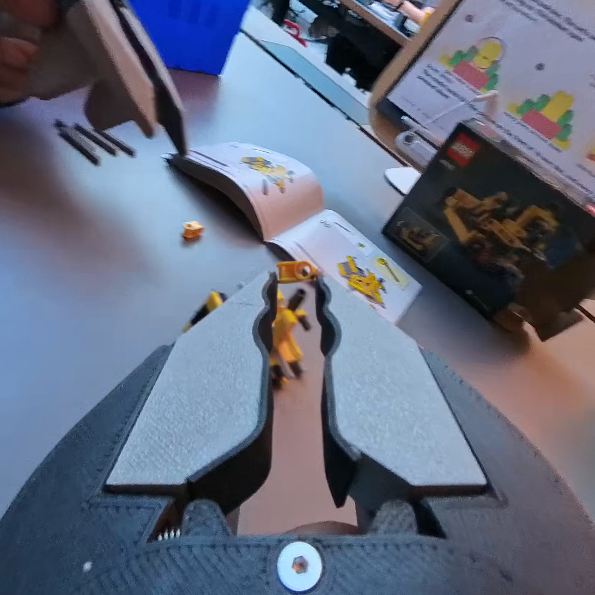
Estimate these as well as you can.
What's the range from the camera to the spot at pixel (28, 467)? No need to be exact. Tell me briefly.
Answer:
Approximately 0.14 m.
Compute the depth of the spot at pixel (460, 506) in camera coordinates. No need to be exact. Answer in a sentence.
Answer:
The spot at pixel (460, 506) sits about 0.06 m away.
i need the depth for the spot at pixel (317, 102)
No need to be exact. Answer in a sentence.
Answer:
I'd say 0.59 m.
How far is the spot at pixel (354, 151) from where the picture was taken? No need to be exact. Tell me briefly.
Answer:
Estimated at 0.52 m.
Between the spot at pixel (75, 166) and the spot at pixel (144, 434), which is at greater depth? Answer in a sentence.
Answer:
The spot at pixel (75, 166) lies farther out.
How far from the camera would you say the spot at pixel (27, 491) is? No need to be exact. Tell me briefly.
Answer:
Around 0.06 m.
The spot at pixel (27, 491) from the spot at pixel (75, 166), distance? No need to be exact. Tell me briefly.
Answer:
About 0.27 m, straight-line.
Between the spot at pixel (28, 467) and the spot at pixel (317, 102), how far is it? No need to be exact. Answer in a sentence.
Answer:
That's roughly 0.60 m.
